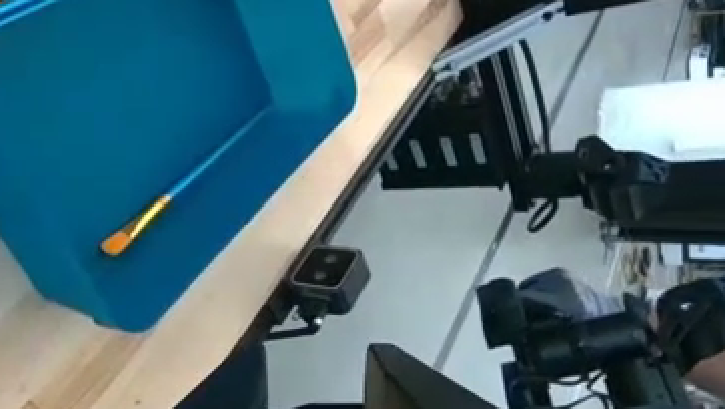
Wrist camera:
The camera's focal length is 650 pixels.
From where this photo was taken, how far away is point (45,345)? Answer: 0.316 m.
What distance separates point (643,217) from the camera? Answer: 0.860 m.
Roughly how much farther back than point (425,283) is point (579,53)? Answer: 1.188 m.
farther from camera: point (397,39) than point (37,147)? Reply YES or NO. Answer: YES.
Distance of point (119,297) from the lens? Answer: 0.315 m.
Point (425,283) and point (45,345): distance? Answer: 2.252 m.
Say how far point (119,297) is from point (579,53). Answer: 3.710 m.
